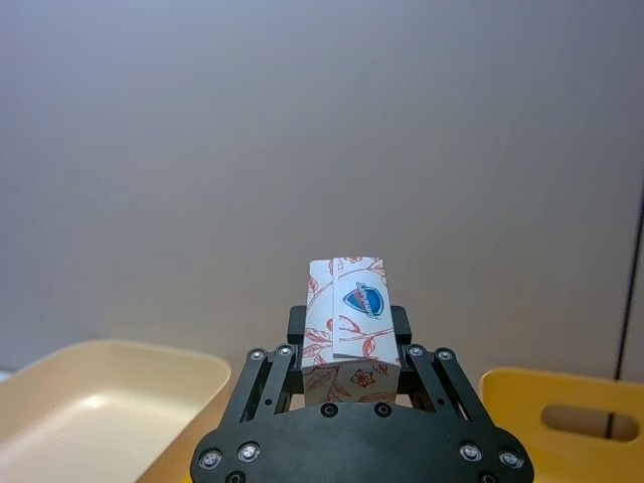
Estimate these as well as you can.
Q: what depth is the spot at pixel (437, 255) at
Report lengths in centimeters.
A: 38.0 centimeters
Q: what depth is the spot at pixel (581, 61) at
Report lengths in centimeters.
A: 31.5 centimeters
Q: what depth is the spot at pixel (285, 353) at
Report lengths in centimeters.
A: 14.9 centimeters
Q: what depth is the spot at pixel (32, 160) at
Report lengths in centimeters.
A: 49.9 centimeters
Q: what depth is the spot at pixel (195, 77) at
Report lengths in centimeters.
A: 41.0 centimeters
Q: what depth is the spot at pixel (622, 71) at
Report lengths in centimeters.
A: 30.9 centimeters
